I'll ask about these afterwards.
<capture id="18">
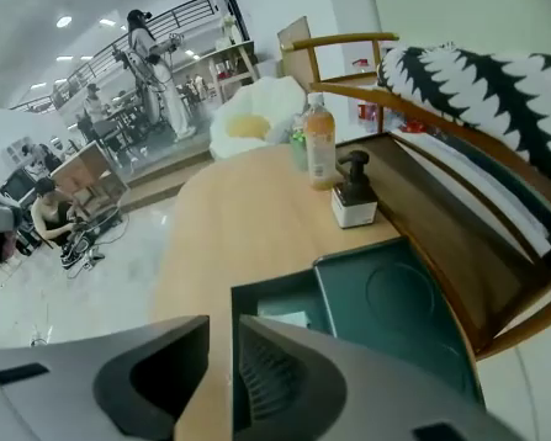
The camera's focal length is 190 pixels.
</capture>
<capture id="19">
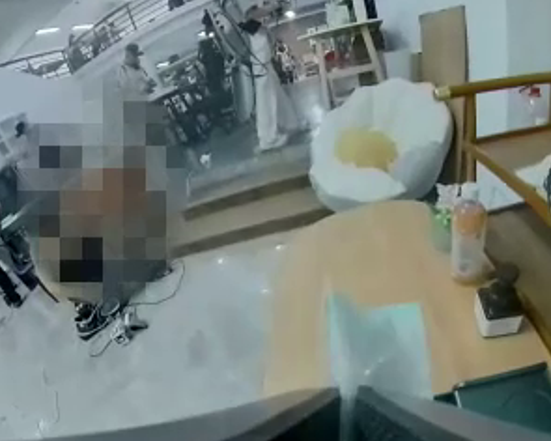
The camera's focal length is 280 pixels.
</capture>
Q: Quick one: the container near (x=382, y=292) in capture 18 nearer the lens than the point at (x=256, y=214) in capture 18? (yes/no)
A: yes
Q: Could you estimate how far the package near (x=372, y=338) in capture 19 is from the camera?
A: 10.8cm
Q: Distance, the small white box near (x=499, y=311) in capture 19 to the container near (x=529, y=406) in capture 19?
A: 16.4cm
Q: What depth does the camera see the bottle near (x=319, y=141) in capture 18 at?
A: 38.3cm
